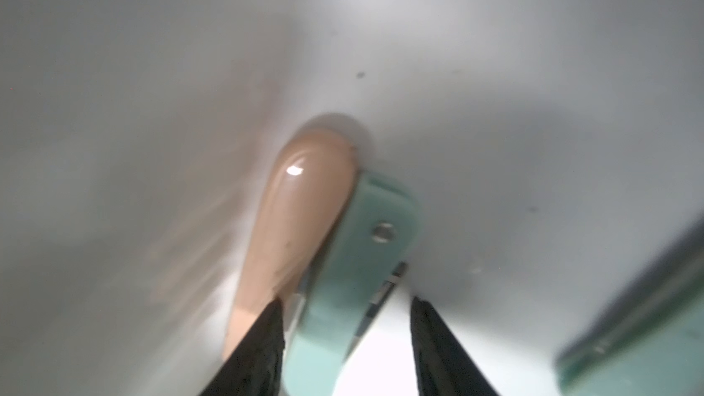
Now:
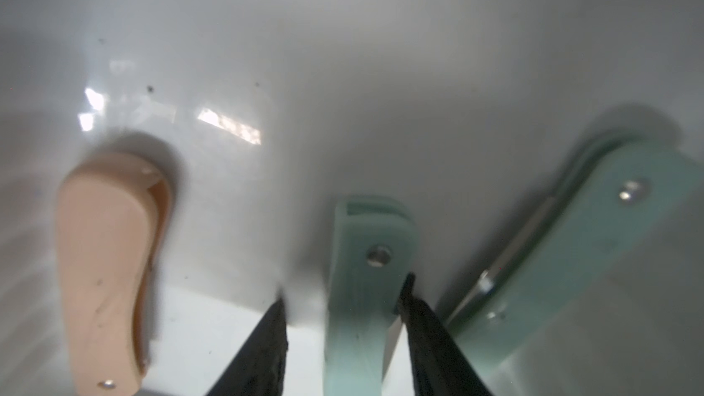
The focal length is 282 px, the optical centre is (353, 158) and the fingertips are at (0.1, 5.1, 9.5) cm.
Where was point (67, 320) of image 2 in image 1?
[241, 281]
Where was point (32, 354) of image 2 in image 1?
[204, 307]
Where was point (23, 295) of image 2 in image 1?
[219, 250]
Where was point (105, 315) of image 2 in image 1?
[279, 278]
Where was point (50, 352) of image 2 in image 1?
[213, 310]
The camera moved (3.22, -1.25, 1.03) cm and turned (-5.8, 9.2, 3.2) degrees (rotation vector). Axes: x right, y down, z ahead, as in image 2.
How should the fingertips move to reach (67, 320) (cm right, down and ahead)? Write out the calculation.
Same point in image 1: (241, 281)
Lens distortion: small
With the camera's turn undone = (241, 281) rotated by (5.8, -9.2, -3.2) degrees = (197, 264)
Parallax in x = 197 - 67 = 130 px
Pixels from centre = 197 - 353 = -156 px
Depth = (focal length * move right - pixels from centre * move ahead) / parallax = (282 * 3.22 - (-156) * 1.03) / 130 = (908.04 - (-160.68)) / 130 = 1068.72 / 130 = 8.2 cm
Right of the camera: about -8.4 cm
Down from the camera: about 4.4 cm
From the fingertips = (right, down, depth) - fingertips = (-8.4, 4.4, 8.2) - (0.1, 5.1, 9.5) = (-8.5, -0.7, -1.3) cm
Would closing now pinch that exact spot? no
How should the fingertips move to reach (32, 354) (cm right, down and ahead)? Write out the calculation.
Same point in image 1: (204, 307)
Lens distortion: small
With the camera's turn undone = (204, 307) rotated by (5.8, -9.2, -3.2) degrees = (159, 295)
Parallax in x = 159 - 32 = 127 px
Pixels from centre = 159 - 353 = -194 px
Depth = (focal length * move right - pixels from centre * move ahead) / parallax = (282 * 3.22 - (-194) * 1.03) / 127 = (908.04 - (-199.82)) / 127 = 1107.86 / 127 = 8.7 cm
Right of the camera: about -10.0 cm
Down from the camera: about 5.7 cm
From the fingertips = (right, down, depth) - fingertips = (-10.0, 5.7, 8.7) - (0.1, 5.1, 9.5) = (-10.1, 0.6, -0.8) cm
Would closing now pinch that exact spot? no
